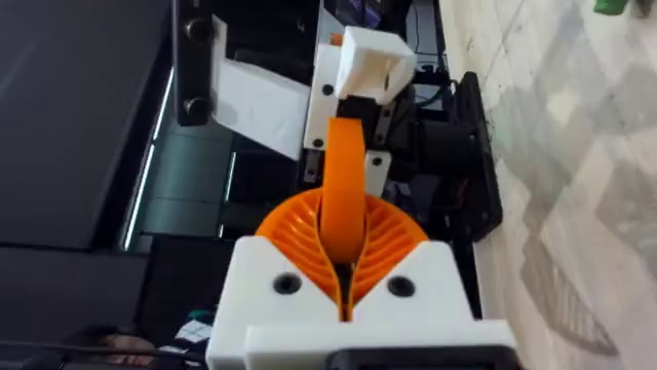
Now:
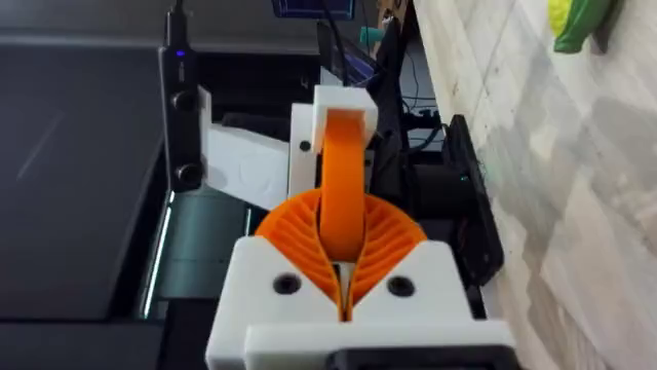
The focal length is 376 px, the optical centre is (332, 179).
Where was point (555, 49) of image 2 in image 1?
[595, 9]
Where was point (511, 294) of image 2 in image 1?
[505, 252]
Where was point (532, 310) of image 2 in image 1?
[525, 268]
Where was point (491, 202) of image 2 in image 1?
[495, 164]
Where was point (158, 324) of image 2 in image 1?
[142, 257]
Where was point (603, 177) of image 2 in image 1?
[622, 146]
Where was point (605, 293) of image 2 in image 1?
[605, 257]
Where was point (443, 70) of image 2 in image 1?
[458, 23]
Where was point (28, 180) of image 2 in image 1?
[3, 104]
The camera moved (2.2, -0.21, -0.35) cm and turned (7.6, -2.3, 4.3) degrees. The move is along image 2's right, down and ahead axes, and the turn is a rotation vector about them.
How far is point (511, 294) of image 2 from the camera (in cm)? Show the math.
Match in image 1: (505, 252)
Lens distortion: small
Corrected for the turn = (505, 252) rotated by (-7.6, 2.3, -4.3) degrees = (537, 293)
Shift in x = 537 − 511 = 26 px
Pixels from centre = 537 − 332 = 205 px
Depth = (focal length × move right − pixels from centre × move ahead) / shift = (376 × 2.2 − 205 × (-0.35)) / 26 = (827.2 − (-71.75)) / 26 = 898.95 / 26 = 34.6 cm
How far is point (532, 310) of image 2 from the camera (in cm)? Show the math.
Match in image 1: (525, 268)
Lens distortion: small
Corrected for the turn = (525, 268) rotated by (-7.6, 2.3, -4.3) degrees = (561, 309)
Shift in x = 561 − 532 = 29 px
Pixels from centre = 561 − 332 = 229 px
Depth = (focal length × move right − pixels from centre × move ahead) / shift = (376 × 2.2 − 229 × (-0.35)) / 29 = (827.2 − (-80.15)) / 29 = 907.35 / 29 = 31.3 cm
